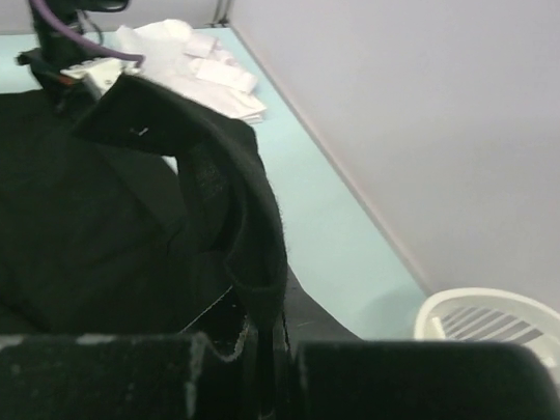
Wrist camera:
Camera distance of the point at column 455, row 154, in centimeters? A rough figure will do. It's 62 cm away.
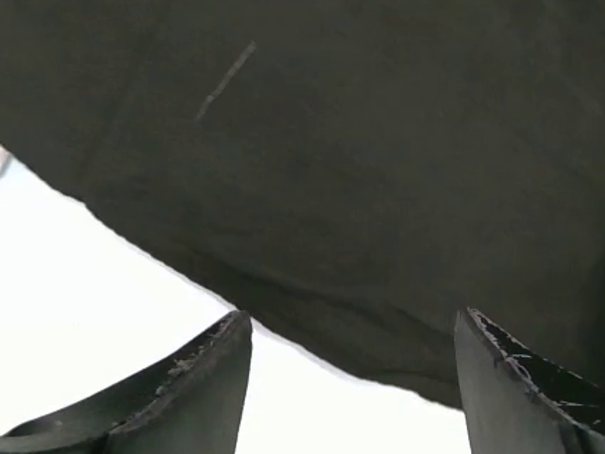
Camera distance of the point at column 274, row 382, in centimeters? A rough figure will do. It's 32 cm away.
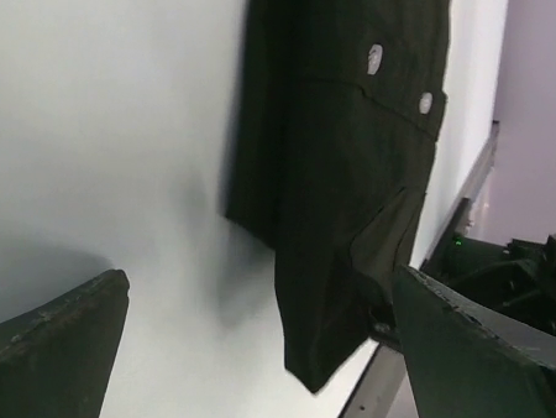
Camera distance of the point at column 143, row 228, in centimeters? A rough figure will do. It's 15 cm away.
